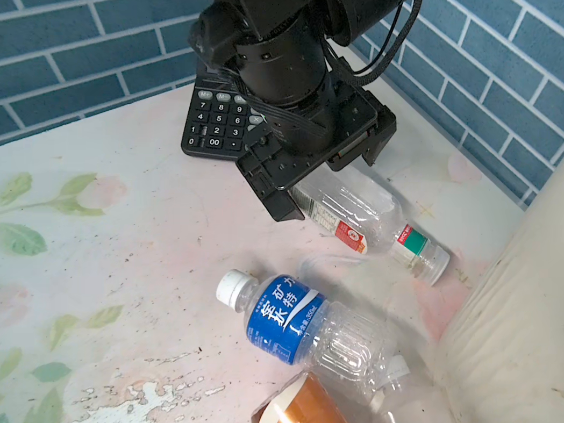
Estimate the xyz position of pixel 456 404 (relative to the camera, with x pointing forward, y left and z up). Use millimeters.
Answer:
(252, -137, -143)

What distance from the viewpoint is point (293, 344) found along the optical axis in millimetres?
292

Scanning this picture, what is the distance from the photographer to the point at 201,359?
0.345m

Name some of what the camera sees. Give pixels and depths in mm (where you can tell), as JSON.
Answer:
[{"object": "calculator", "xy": [216, 126], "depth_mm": 489}, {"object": "blue-labelled bottle", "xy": [286, 320], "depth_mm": 295}, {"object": "lone clear bottle", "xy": [359, 220]}]

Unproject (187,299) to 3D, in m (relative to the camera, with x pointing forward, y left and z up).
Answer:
(0.378, 0.086, -0.083)

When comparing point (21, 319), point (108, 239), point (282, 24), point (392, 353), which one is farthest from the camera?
point (108, 239)

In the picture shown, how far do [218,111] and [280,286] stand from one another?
10.42 inches

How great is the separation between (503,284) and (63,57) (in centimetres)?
54.3

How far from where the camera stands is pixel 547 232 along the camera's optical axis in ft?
0.495

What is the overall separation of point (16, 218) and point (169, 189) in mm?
139

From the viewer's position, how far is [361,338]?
0.288 meters

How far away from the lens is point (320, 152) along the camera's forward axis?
0.300m

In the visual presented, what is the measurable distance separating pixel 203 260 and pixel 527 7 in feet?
1.430

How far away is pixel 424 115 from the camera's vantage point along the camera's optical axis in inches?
22.17

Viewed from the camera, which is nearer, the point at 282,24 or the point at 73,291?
the point at 282,24

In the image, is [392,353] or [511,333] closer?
[511,333]

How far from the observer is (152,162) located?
478 millimetres

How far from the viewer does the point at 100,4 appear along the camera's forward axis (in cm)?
50.7
